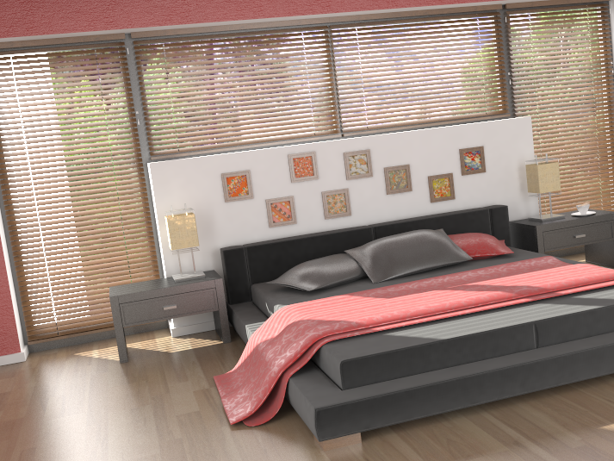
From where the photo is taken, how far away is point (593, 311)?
347cm

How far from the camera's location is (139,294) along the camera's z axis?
15.7 feet

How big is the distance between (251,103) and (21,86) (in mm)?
1565

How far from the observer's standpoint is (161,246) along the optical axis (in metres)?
5.26

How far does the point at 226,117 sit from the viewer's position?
18.4 feet

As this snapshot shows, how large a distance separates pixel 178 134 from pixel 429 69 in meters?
1.99

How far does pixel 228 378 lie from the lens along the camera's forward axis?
13.5ft

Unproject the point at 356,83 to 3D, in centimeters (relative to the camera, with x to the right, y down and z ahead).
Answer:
(37, -111, 575)

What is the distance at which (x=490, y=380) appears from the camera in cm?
319

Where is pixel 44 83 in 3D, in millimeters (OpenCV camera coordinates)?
(-1763, -990, 5212)

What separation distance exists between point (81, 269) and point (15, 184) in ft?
2.35

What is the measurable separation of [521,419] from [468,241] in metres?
2.11

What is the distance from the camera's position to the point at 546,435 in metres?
2.92

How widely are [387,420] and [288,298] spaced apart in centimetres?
159

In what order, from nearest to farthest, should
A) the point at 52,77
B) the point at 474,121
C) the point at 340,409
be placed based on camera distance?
1. the point at 340,409
2. the point at 52,77
3. the point at 474,121

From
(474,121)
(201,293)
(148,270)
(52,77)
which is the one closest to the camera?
(201,293)

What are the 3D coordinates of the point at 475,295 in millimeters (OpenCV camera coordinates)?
(845, 328, 3793)

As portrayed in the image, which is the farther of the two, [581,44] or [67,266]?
[581,44]

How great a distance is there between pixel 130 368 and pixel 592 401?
2.70 m

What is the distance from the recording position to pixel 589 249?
595 cm

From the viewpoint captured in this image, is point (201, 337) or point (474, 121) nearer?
point (201, 337)

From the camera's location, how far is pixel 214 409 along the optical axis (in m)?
3.72
